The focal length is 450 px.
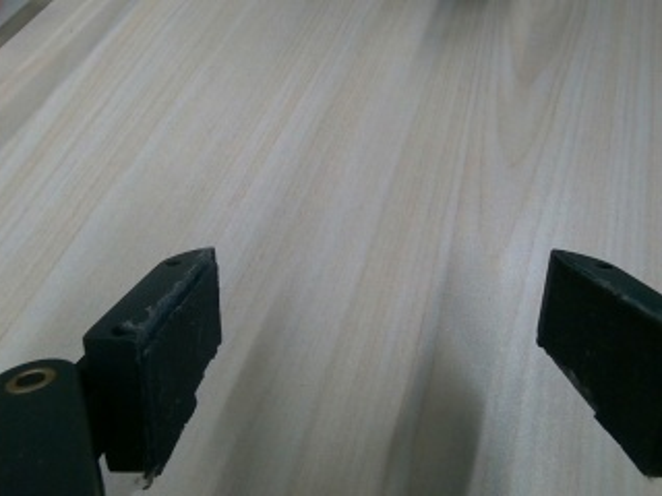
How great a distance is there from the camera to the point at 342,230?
138mm

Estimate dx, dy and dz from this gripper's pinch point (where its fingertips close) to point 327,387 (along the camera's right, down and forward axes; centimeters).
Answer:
(-1.4, 3.0, 0.4)

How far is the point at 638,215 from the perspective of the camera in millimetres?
147

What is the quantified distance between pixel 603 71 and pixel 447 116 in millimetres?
75

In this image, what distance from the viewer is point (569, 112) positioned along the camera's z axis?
6.60 inches

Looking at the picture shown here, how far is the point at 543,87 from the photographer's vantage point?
0.17 meters

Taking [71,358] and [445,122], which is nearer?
[71,358]

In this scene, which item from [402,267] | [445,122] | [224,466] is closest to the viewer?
[224,466]

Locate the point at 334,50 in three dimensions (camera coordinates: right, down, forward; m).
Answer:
(0.001, -0.077, 0.174)

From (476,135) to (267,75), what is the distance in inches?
3.13

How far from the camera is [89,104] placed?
0.506 feet

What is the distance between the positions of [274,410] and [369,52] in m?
0.14

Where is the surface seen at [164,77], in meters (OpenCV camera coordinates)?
(-0.060, -0.062, 0.162)

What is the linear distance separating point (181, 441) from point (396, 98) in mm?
131

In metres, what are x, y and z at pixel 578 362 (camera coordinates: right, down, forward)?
(0.047, 0.022, 0.084)

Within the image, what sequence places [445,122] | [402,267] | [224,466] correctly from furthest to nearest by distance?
[445,122] > [402,267] > [224,466]

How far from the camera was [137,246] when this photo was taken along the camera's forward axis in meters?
0.13

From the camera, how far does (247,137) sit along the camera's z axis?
0.15 metres

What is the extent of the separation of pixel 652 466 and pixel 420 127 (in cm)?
12.1

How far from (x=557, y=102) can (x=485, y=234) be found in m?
0.07

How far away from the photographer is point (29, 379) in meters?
0.06

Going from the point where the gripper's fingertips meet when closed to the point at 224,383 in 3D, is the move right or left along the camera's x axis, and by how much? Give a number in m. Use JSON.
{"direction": "left", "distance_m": 0.040}

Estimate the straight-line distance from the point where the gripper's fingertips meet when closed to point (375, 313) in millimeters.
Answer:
18

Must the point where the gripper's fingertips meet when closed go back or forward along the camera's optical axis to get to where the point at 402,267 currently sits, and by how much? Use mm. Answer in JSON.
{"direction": "forward", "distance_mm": 21}

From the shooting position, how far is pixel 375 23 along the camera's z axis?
0.18 m

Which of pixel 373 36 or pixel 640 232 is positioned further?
pixel 373 36

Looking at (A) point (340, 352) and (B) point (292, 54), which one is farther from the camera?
(B) point (292, 54)
